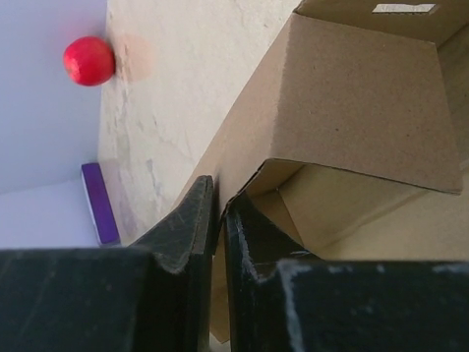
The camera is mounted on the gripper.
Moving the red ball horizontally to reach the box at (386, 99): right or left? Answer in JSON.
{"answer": "right"}
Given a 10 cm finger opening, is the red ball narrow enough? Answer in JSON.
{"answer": true}
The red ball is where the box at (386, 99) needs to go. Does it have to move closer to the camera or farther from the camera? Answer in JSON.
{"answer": "farther"}
